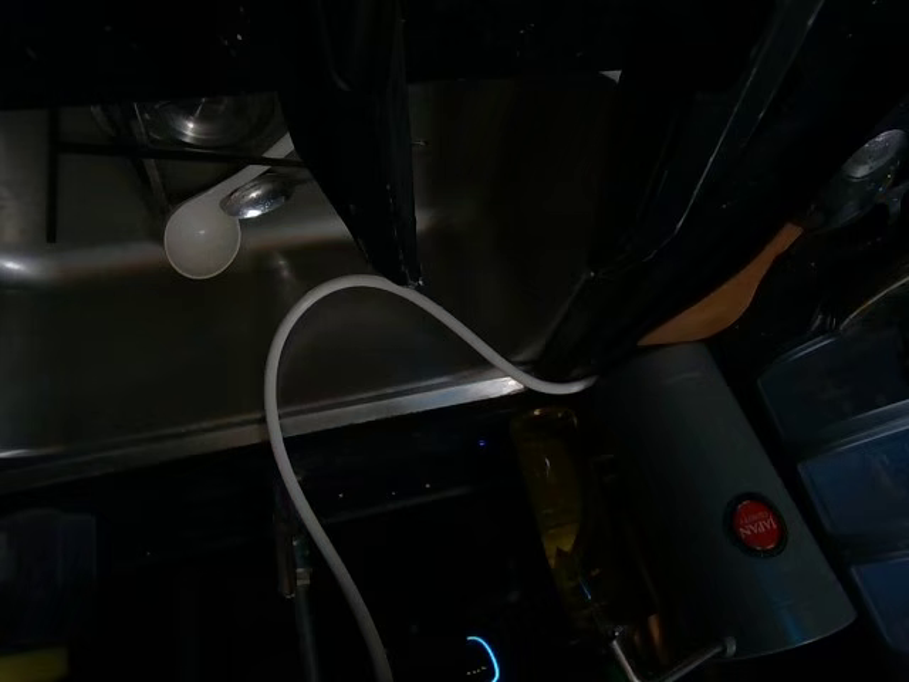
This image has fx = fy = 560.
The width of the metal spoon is 31mm.
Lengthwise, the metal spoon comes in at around 74mm.
